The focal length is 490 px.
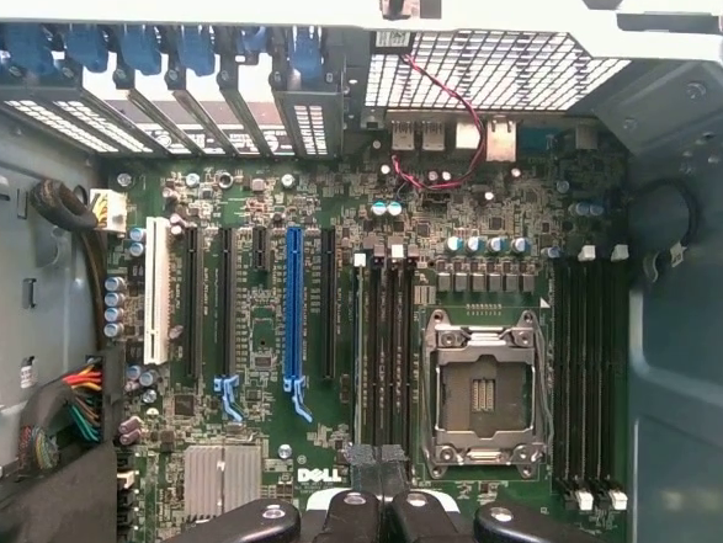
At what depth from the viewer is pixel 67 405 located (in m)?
0.248

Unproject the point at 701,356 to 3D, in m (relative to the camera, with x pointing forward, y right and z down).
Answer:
(0.250, 0.175, 0.044)

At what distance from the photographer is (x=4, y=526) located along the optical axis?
18.1 centimetres

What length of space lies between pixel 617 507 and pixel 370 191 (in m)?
0.241

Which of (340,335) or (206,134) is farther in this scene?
(340,335)

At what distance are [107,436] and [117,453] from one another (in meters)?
0.025

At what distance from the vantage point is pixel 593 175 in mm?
309

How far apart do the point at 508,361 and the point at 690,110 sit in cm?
16.3

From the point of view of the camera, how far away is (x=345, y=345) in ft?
0.984

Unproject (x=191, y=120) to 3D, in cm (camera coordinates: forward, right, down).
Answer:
(22.9, -8.1, -7.2)

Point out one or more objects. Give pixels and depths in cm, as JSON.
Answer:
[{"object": "socket", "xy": [483, 390], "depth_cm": 30.1}, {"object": "ram", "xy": [359, 355], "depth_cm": 29.5}]

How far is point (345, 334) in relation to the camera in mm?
300

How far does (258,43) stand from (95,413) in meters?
0.218

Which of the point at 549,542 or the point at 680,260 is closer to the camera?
the point at 549,542

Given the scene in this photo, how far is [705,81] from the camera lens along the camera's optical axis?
189 millimetres

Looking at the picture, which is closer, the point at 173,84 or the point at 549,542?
the point at 549,542

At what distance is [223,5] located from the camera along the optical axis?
148mm

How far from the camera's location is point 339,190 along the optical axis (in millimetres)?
302
